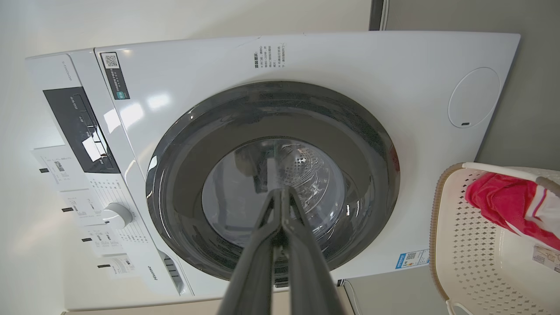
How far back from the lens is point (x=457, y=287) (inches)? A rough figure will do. 16
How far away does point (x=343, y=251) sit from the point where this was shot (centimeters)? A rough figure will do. 48
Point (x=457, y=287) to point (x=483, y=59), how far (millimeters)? 428
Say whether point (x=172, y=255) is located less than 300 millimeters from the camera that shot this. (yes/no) no
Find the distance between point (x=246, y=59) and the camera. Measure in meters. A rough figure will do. 0.32
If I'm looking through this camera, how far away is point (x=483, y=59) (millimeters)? 341
